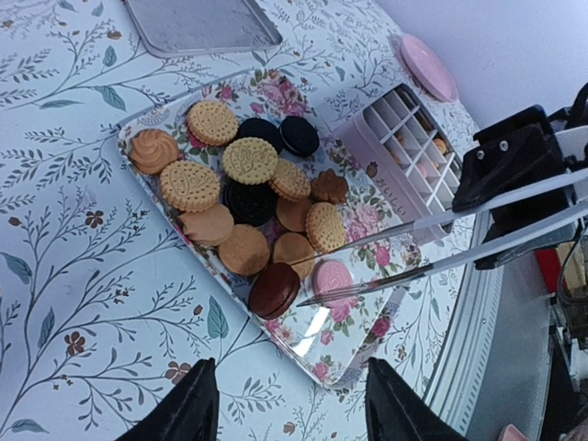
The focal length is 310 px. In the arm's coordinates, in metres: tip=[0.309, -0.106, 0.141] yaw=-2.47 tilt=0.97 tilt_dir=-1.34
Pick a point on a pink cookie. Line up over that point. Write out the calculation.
Pink cookie: pixel (331, 276)
Spot straight below the gripper: (190, 352)
Gap right in the picture ~ 0.124 m
Gap up in the picture ~ 0.070 m
Picture right, in the arm's axes = (cos(yaw), sin(yaw)) = (cos(-2.47), sin(-2.47)) = (-0.783, -0.622)
Picture up, in the arm's axes = (-sin(yaw), cos(yaw)) = (0.622, -0.783)
Move = gap right * picture right + gap up * picture up = 0.124 * (-0.783, -0.622) + 0.070 * (0.622, -0.783) = (-0.054, -0.132) m
Target = tip + move = (0.309, -0.106) + (-0.054, -0.132) = (0.255, -0.238) m
Length of the move = sqrt((-0.054)**2 + (-0.132)**2) = 0.143 m
Lined up before moving (within 0.02 m)? 0.143 >= 0.02, so no
